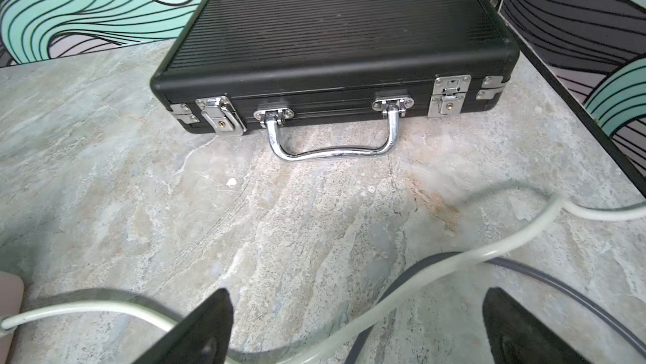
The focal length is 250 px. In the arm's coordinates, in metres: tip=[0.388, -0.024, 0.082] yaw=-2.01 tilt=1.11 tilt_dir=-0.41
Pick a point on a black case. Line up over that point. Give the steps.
Black case: at (316, 38)
Spot straight below the gripper: (360, 328)
Gap right in the image ≈ -0.035 m
Gap up in the image ≈ 0.198 m
Image right, in the arm's axes = (cos(yaw), sin(yaw)) = (cos(-2.01), sin(-2.01)) = (-0.425, -0.905)
Image up, in the arm's axes = (-sin(yaw), cos(yaw)) = (0.905, -0.425)
Move = gap right × image right + gap up × image up = -0.035 × (-0.425, -0.905) + 0.198 × (0.905, -0.425) = (0.194, -0.052) m
New position = tip + move = (0.388, -0.024) + (0.194, -0.052) = (0.582, -0.076) m
Length of the move = √(0.194² + (-0.052)²) = 0.201 m
Lined up already (within 0.02 m)? 0.201 ≥ 0.02, so no
